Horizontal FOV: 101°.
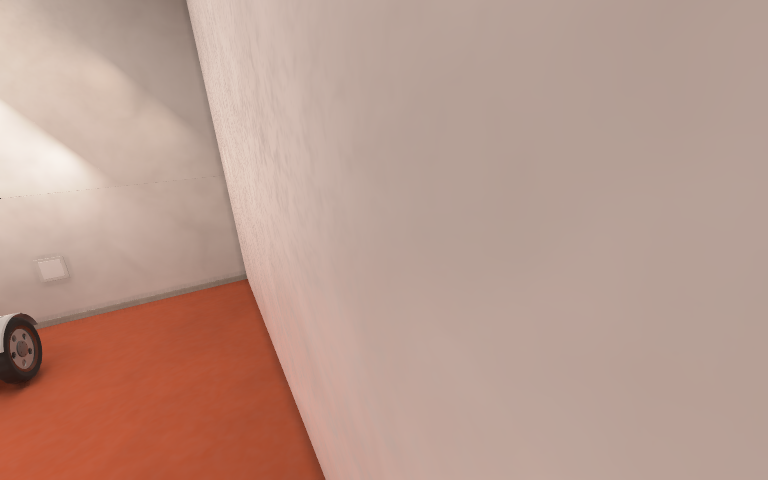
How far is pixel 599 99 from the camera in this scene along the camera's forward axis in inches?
4.28

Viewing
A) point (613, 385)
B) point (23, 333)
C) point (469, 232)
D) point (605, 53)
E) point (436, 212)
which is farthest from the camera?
point (23, 333)

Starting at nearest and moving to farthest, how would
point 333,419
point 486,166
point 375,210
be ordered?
point 486,166, point 375,210, point 333,419

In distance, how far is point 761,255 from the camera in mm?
83

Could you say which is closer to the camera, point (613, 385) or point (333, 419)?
point (613, 385)

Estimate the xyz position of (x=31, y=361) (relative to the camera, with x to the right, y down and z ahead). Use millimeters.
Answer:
(-1885, 650, 1705)

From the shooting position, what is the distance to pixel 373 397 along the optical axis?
1.282 ft

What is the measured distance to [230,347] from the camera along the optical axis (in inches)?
69.75

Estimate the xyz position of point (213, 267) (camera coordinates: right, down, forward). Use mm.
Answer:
(-1514, 244, 2832)

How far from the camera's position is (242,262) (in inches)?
115.72

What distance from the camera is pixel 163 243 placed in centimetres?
262.9

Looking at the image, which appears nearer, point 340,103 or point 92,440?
point 340,103

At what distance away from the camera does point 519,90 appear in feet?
0.440

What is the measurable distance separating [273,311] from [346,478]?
80.0cm

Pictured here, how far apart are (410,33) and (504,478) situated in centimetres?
27.6

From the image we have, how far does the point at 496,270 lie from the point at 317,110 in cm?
28.4

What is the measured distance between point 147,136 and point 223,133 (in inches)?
45.42

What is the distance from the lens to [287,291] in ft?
2.800

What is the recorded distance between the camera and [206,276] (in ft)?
9.240

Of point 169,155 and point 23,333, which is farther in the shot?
point 169,155

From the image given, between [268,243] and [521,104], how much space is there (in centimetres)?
97.1

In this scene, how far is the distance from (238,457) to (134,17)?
2.992 meters

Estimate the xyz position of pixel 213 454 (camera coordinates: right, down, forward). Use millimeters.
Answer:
(-580, 729, 1084)
